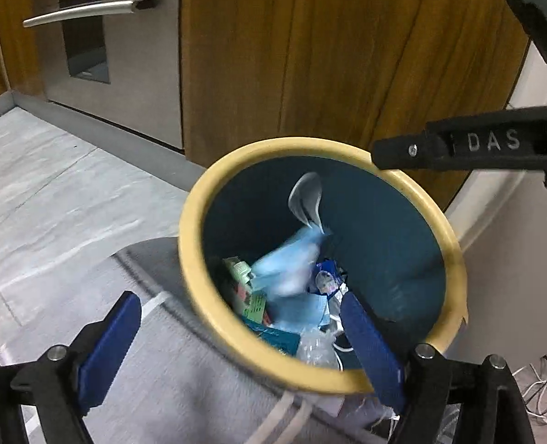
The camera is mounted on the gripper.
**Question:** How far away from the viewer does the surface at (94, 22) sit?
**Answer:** That's 36.2 cm.

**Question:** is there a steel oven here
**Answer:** Yes

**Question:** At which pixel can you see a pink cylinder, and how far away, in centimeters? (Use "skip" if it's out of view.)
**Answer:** skip

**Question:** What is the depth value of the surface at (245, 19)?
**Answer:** 28.7 cm from the camera.

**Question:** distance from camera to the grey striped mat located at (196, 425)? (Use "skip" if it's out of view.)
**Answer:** That's 13.7 cm.

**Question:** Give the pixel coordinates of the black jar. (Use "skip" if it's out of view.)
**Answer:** skip

